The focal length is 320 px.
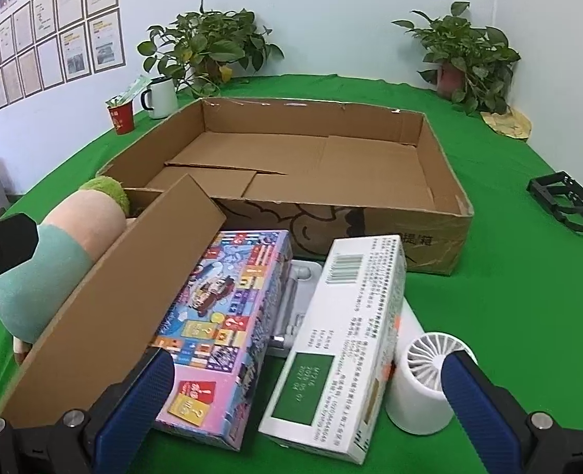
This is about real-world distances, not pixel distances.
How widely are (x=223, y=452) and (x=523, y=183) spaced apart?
57.8 cm

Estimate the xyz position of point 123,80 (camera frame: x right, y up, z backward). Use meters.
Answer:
(-0.752, 0.706, -1.169)

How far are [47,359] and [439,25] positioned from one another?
3.736 feet

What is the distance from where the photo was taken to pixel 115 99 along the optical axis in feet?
2.134

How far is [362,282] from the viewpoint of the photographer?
20.6 centimetres

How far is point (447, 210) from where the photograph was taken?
1.016 feet

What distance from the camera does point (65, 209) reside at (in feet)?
0.717

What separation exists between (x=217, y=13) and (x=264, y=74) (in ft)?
0.998

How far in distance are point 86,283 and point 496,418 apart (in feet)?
0.677

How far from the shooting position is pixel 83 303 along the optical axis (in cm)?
15.9

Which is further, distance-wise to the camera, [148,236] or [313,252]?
[313,252]

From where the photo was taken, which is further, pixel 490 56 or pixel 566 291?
pixel 490 56

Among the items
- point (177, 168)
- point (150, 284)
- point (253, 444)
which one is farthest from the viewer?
point (177, 168)

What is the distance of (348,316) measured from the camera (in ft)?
0.618

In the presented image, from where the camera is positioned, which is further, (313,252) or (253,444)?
(313,252)

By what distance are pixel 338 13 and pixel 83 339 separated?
45.26 inches

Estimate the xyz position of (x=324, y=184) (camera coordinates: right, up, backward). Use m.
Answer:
(0.041, 0.066, -0.402)

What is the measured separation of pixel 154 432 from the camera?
0.172 metres

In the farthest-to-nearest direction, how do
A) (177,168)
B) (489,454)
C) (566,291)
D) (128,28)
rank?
1. (128,28)
2. (177,168)
3. (566,291)
4. (489,454)

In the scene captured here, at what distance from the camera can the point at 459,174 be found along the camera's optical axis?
45.8cm

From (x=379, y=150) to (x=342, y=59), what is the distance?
2.383 feet

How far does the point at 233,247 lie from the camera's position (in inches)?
9.74

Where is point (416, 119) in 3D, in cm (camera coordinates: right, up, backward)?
(20.1, 19.5, -47.2)
